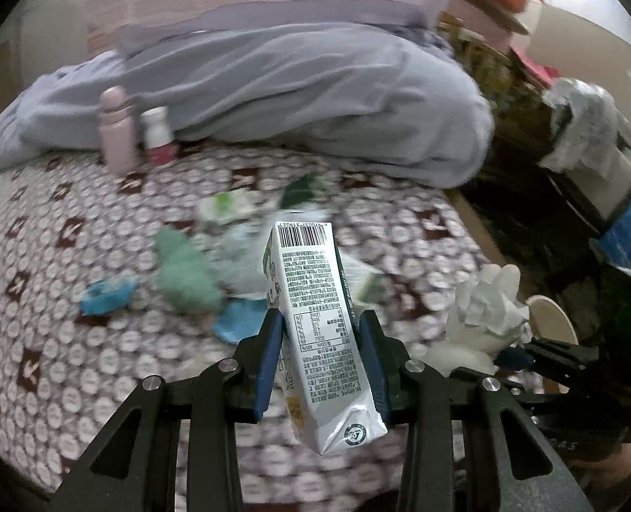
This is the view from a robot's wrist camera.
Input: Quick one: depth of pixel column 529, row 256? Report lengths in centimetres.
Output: Approximately 109.3 centimetres
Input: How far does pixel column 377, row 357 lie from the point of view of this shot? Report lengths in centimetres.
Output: Approximately 8.5 centimetres
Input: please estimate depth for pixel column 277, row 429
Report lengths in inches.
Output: Approximately 7.4 inches
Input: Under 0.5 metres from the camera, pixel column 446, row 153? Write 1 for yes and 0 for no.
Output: 1
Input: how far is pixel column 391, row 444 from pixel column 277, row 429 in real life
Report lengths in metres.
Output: Approximately 0.099 metres
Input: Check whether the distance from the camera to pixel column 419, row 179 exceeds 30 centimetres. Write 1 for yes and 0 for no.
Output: 1
